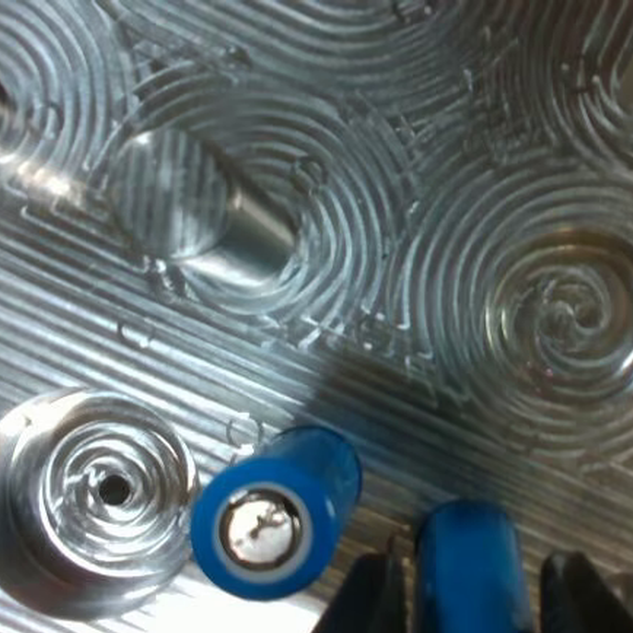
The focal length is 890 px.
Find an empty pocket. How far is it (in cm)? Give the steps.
Pixel: (79, 496)
Opposite edges: (65, 619), (92, 389)
Size in the image = sqrt((92 - 65)**2 + (619 - 389)**2) = 232 px
Actual size ~ 4.1 cm
Distance from the camera = focal length * actual size / size in the image = 890 * 4.1 / 232 = 15.7 cm
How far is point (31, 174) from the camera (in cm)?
15.3
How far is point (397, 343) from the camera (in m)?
0.155
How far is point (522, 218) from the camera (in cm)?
15.5
